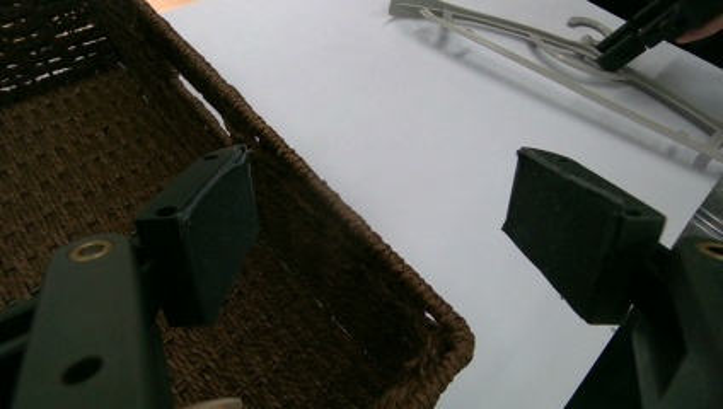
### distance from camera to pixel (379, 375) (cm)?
22.0 centimeters.

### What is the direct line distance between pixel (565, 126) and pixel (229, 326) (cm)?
35.1 centimeters.

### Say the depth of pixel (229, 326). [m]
0.226 meters.

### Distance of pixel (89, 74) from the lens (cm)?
32.3 centimeters.

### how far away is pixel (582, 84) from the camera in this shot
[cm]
40.6 centimeters.

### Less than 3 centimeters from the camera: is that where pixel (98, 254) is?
Nope.

